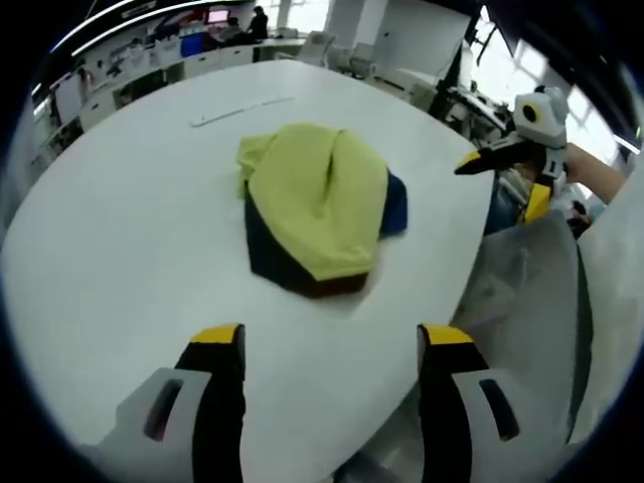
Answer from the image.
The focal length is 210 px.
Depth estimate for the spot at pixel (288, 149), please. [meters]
0.227 m

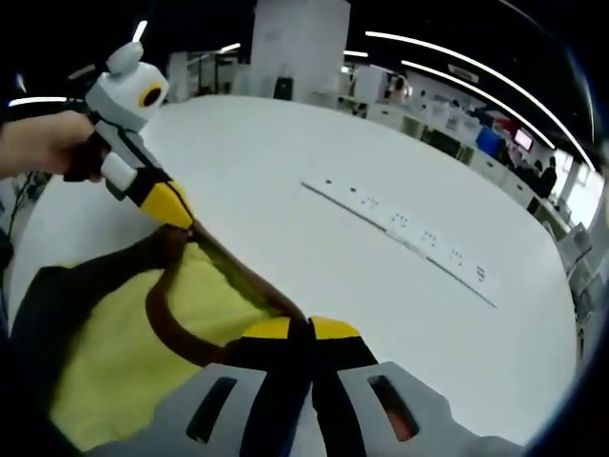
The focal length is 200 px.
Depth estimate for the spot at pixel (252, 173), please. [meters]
0.271 m

